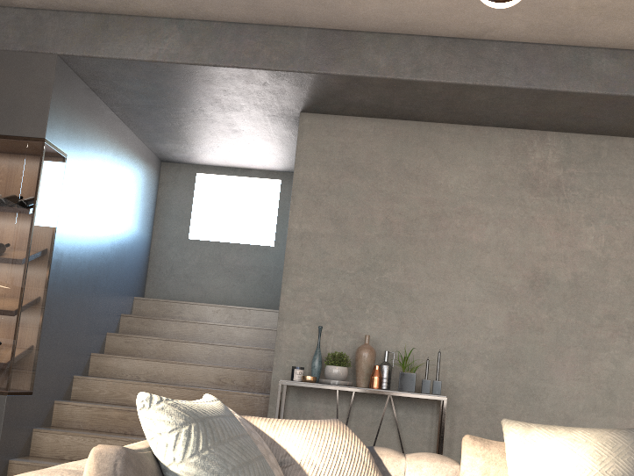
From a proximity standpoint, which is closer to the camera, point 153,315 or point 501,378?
point 501,378

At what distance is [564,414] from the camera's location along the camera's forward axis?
516cm

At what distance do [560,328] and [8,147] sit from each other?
385cm

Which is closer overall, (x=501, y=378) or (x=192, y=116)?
(x=501, y=378)

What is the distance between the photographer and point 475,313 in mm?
5338

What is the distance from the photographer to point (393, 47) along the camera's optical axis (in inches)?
195

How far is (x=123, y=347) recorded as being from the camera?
632 cm

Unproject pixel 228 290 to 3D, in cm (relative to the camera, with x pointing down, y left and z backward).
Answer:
(49, 82, -721)

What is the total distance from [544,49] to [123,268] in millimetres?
3815

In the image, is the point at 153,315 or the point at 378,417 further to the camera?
the point at 153,315

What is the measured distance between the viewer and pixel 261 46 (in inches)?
198

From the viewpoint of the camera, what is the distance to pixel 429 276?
541 cm

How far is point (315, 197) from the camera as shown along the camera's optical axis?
559 centimetres

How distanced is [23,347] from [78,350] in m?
0.89

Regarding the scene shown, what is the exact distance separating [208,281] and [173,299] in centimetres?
37

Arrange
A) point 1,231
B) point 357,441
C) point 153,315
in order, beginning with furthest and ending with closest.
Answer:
1. point 153,315
2. point 1,231
3. point 357,441

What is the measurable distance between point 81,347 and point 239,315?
4.87 feet

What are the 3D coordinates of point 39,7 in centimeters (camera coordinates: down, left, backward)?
(-149, 180, -520)

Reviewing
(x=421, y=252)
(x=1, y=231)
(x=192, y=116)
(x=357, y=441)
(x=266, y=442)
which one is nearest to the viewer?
(x=266, y=442)

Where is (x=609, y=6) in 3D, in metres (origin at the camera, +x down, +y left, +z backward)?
(-1.29, -1.63, -4.37)

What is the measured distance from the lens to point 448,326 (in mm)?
5336

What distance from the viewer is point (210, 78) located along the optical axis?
207 inches

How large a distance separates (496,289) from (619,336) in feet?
2.93
